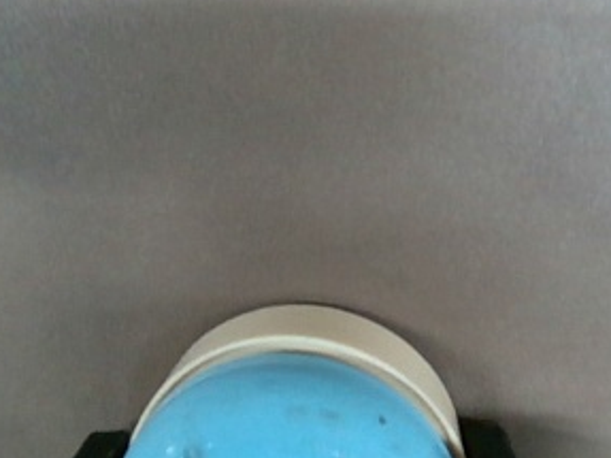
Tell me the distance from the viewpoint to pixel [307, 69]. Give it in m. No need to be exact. 0.14
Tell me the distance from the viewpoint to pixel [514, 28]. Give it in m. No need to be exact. 0.14
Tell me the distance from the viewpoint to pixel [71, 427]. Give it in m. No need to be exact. 0.16
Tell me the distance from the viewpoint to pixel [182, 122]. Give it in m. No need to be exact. 0.15
